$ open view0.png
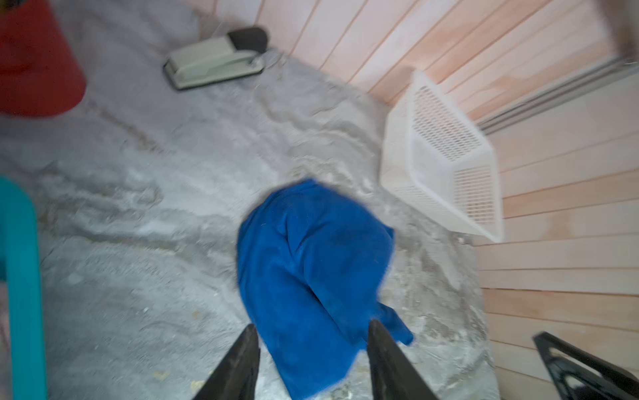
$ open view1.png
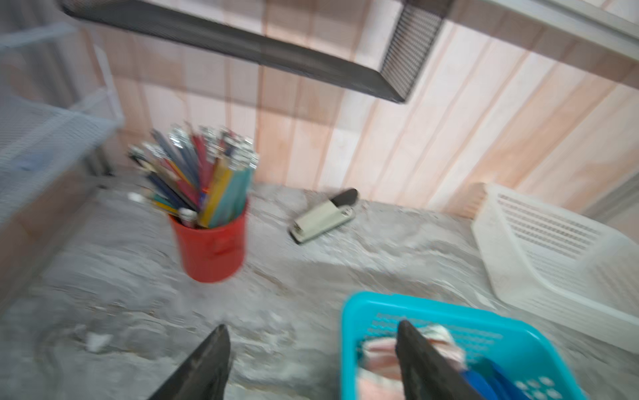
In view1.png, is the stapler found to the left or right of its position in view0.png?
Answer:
Right
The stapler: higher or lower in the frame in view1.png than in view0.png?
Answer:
Lower
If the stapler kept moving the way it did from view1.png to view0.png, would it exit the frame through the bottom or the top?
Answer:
The top
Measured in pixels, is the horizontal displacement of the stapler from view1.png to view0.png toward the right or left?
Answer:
Left
